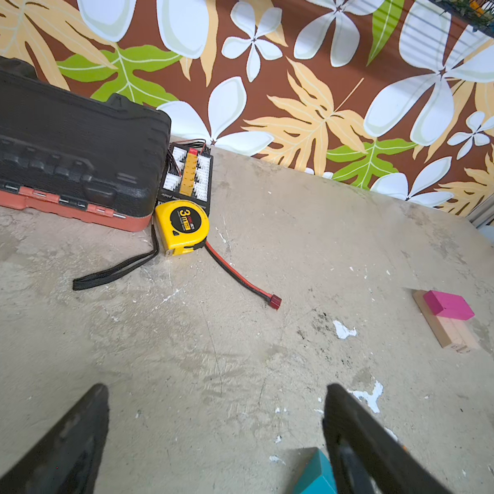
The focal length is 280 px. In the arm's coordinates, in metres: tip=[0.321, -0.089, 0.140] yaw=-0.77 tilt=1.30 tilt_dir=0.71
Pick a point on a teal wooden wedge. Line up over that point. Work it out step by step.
Teal wooden wedge: at (315, 474)
Where the gripper would land: (149, 479)
Error right in the picture ≈ 0.110 m
Error up in the picture ≈ 0.004 m
Picture right, in the arm's axes = (cos(yaw), sin(yaw)) = (cos(-0.77), sin(-0.77)) = (0.718, -0.696)
Picture up, in the arm's axes = (-sin(yaw), cos(yaw)) = (0.696, 0.718)
Move = error right × picture right + error up × picture up = 0.110 × (0.718, -0.696) + 0.004 × (0.696, 0.718) = (0.082, -0.074) m
Target = tip + move = (0.321, -0.089) + (0.082, -0.074) = (0.403, -0.163) m
Distance to move = √(0.082² + (-0.074)²) = 0.110 m
Lined up to begin with (within 0.02 m)? 0.110 ≥ 0.02, so no
